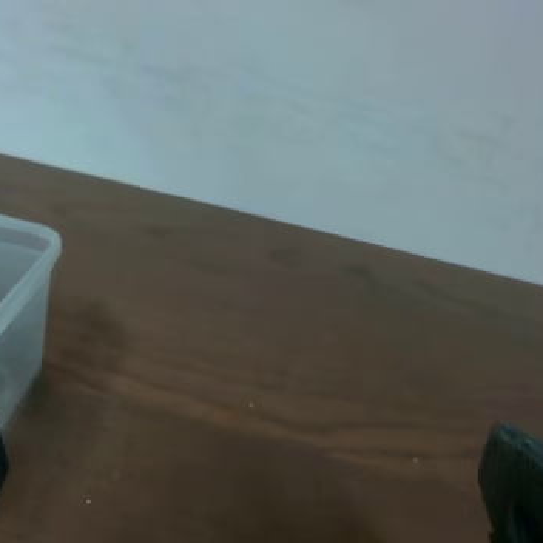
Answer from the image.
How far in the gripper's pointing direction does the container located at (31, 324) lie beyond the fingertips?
Roughly 17.6cm
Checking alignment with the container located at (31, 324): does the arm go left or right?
Left
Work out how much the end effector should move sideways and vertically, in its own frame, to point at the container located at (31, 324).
11.8cm left, 7.3cm down
